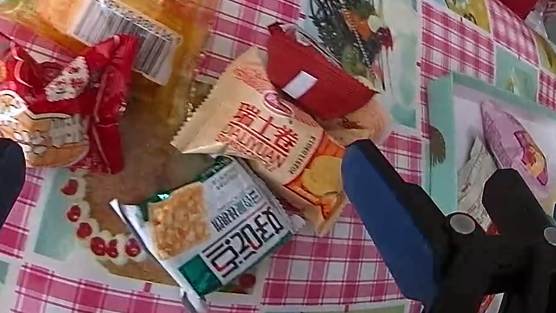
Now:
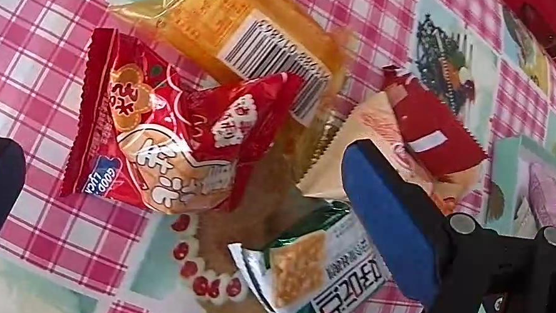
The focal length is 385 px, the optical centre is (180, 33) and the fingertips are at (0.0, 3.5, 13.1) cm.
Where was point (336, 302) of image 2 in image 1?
[230, 254]
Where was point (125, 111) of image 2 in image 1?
out of view
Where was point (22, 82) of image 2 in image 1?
out of view
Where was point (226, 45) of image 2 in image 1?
[74, 21]
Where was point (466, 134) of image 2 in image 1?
[342, 73]
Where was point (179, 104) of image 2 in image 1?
[20, 71]
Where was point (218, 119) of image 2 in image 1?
[52, 79]
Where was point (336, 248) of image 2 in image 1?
[219, 200]
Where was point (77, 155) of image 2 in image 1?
out of view
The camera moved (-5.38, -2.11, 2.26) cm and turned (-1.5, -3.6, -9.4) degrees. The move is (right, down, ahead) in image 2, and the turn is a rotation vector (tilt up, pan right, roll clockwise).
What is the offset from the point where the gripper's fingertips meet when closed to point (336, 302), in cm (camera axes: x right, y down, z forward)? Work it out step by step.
Same point in image 1: (230, 254)
Lens distortion: too large to triangulate
Estimated depth ≈ 13.1 cm
Right of the camera ≈ 7.0 cm
Down from the camera ≈ 12.0 cm
Offset = (right, down, depth) - fingertips = (7.0, 12.0, 13.1) - (0.0, 3.5, 13.1) = (7.0, 8.5, 0.0) cm
Between the fingers? no
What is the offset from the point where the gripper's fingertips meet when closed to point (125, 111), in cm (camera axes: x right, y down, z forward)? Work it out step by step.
Same point in image 1: out of view, so can't triangulate
Estimated depth ≈ 12.2 cm
Right of the camera = (x - centre x) × depth / focal length = (125 - 180) × 12.2 / 385 = -1.7 cm
Down from the camera = (y - centre y) × depth / focal length = (111 - 33) × 12.2 / 385 = 2.5 cm
Offset = (right, down, depth) - fingertips = (-1.7, 2.5, 12.2) - (0.0, 3.5, 13.1) = (-1.7, -1.0, -0.9) cm
Between the fingers? maybe
